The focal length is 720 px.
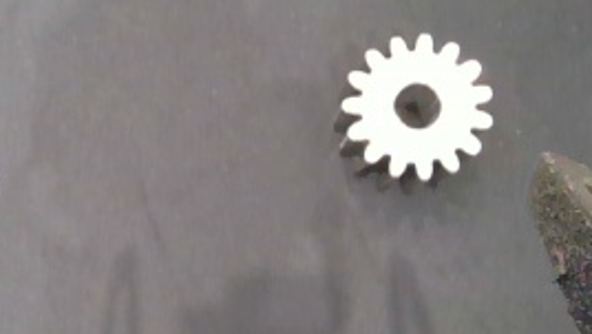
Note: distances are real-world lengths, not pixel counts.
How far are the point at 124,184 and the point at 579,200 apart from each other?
0.193 meters

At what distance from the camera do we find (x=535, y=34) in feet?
0.958

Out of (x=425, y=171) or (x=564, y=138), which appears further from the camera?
(x=564, y=138)

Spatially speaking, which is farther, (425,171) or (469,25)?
(469,25)

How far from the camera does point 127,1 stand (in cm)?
28.4

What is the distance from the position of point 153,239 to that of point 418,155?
0.103 m

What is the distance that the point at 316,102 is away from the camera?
0.928 ft

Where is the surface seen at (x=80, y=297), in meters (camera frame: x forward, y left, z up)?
(0.268, 0.084, -0.051)

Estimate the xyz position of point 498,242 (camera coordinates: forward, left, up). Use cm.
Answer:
(28.0, -7.5, -2.9)

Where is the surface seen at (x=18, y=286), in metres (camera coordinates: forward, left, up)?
(0.267, 0.108, -0.047)

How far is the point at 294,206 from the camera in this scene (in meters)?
0.278

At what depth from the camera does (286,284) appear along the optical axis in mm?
274

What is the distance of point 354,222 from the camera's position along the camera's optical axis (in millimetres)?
278

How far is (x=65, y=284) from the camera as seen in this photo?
0.268 metres

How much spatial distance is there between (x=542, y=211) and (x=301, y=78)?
0.539ft

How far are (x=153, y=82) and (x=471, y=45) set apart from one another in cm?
12.4

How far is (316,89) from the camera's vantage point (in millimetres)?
284

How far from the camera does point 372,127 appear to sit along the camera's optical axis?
0.822 ft

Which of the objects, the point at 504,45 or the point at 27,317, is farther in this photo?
the point at 504,45

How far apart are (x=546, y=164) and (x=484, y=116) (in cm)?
13.0

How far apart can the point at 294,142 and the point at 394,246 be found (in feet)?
0.179
